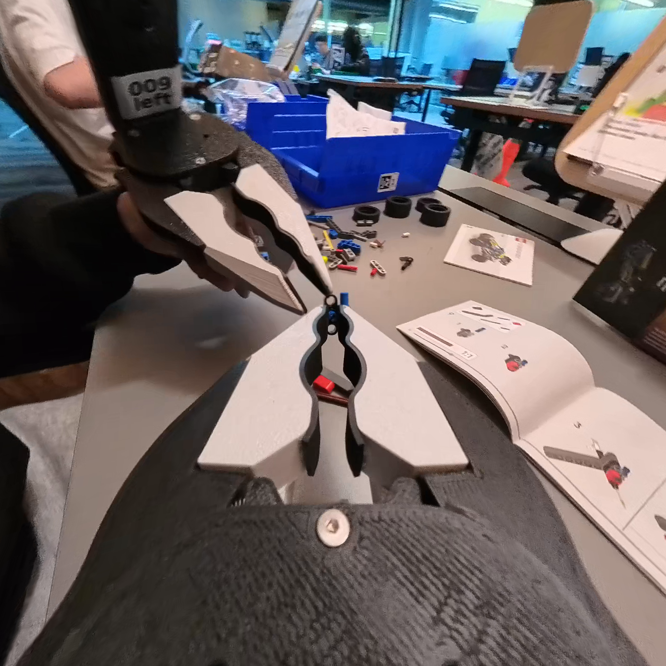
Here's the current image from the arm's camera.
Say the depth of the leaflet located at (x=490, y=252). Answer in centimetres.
38.6 centimetres
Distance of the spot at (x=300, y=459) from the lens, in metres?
0.072 metres
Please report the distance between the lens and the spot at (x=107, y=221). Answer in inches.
8.7 inches
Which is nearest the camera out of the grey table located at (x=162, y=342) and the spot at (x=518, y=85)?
The grey table located at (x=162, y=342)
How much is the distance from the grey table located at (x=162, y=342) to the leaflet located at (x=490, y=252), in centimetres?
40.9 centimetres
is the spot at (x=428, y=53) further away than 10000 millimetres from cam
No
